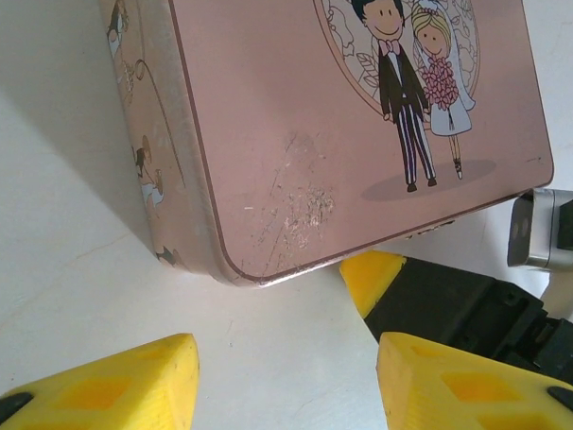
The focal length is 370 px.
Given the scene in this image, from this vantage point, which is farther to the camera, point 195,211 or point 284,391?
point 284,391

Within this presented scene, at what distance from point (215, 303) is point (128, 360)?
0.12 meters

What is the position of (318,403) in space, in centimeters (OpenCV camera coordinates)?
(2.0, 11.8, 23.2)

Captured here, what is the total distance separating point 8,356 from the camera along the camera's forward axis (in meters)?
0.15

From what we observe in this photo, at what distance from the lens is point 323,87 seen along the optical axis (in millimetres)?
143

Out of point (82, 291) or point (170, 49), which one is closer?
point (170, 49)

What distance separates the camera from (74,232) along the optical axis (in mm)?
165

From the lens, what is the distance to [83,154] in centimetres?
16.9

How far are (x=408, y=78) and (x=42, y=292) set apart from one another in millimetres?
188

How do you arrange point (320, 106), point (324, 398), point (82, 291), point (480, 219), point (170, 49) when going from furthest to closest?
point (480, 219) > point (324, 398) > point (82, 291) > point (320, 106) > point (170, 49)

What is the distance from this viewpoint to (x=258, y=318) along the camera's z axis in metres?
0.21

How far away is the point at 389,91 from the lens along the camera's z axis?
0.16 meters

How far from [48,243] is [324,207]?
12.1 cm

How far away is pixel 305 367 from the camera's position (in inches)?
9.00

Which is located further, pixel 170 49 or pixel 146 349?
pixel 170 49

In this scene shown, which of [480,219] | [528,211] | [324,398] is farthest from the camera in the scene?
[480,219]

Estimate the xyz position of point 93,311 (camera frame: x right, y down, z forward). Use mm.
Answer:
(-88, 44, 167)

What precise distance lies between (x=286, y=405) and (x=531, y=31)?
49.9 cm

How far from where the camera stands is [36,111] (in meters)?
0.16

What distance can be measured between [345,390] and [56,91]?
238mm

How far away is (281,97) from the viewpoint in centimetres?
13.2

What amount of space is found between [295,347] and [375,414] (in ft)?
0.29

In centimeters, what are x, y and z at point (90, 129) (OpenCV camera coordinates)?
(-9.2, -4.0, 17.2)
